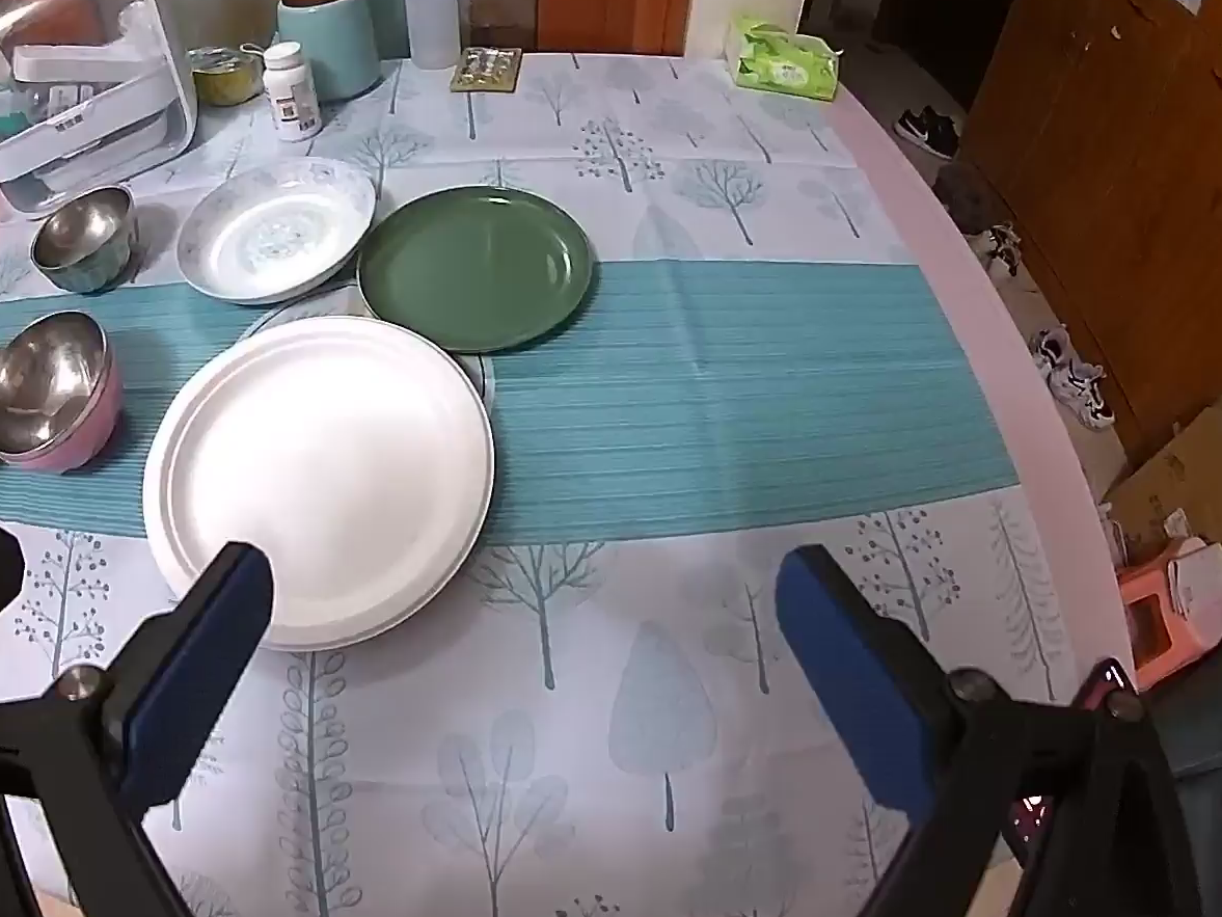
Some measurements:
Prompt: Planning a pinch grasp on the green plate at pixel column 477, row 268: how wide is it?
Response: 17.7 cm

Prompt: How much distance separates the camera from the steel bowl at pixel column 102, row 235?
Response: 48.8 cm

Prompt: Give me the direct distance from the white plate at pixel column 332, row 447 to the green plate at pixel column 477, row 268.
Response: 17.8 cm

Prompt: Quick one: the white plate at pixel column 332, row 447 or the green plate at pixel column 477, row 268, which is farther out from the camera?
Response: The green plate

